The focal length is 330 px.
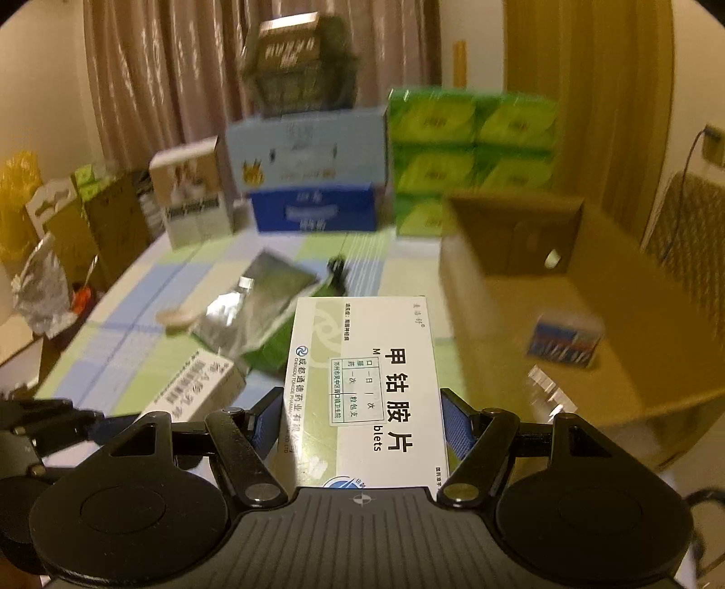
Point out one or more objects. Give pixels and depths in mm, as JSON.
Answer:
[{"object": "wider tablet box", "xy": [366, 376], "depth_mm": 139}, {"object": "open carton", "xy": [589, 289], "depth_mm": 396}]

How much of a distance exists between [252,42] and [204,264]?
40.0cm

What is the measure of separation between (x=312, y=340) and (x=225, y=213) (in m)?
0.546

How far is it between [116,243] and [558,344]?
4.699ft

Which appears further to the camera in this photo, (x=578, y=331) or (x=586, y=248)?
(x=586, y=248)

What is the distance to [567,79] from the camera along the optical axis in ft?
1.657

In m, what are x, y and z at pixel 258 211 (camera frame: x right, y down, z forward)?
(-0.191, -0.191, 0.593)

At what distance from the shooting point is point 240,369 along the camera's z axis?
35.9cm

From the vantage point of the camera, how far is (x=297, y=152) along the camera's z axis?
0.511 meters

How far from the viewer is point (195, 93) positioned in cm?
122.3

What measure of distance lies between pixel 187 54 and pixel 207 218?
1.258 meters

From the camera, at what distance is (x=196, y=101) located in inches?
49.26

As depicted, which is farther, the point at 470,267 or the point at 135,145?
the point at 135,145

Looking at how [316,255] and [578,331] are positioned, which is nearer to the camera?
[578,331]

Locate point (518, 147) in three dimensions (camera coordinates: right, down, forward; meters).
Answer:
(0.242, -0.257, 0.437)

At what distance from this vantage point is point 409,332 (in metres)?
0.152

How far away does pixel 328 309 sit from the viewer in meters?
0.162

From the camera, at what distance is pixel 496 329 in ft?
0.698
